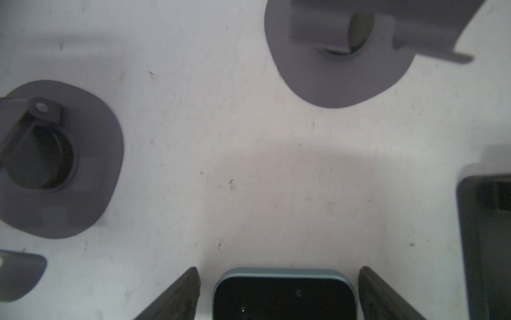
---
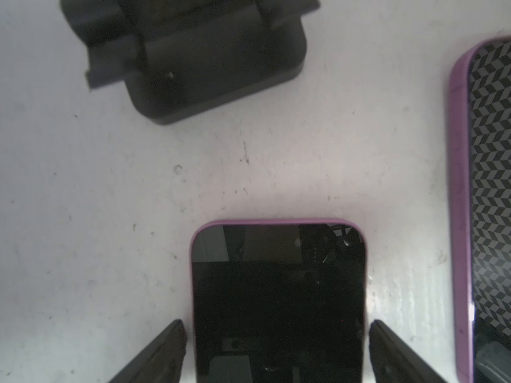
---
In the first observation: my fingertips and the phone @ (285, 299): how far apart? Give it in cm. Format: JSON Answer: {"answer_cm": 1.2}
